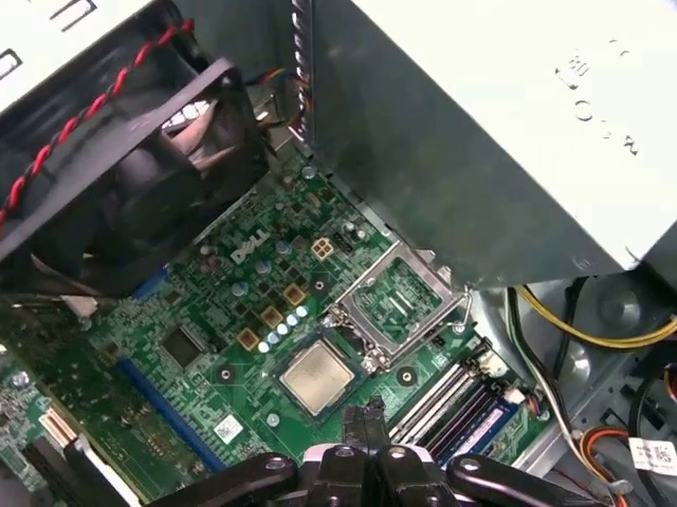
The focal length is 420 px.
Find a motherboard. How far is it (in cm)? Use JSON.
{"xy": [297, 314], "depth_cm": 24.2}
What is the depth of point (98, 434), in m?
0.17
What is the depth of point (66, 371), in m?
0.19
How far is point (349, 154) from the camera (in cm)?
22.4
